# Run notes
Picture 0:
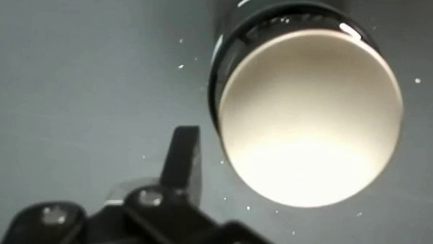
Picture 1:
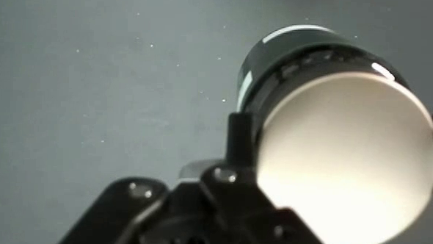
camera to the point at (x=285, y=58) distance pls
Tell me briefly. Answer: Maybe 18.7 centimeters.
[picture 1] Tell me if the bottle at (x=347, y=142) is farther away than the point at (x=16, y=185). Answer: no
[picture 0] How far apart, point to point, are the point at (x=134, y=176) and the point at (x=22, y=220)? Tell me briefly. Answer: About 18.0 centimeters, straight-line.
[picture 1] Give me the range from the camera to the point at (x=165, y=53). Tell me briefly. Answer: 48.0 centimeters, roughly.
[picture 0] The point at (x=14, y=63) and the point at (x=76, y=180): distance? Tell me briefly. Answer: Roughly 6.8 centimeters.
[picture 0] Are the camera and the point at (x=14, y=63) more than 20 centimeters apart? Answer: yes
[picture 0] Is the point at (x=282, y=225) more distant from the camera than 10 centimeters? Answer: yes
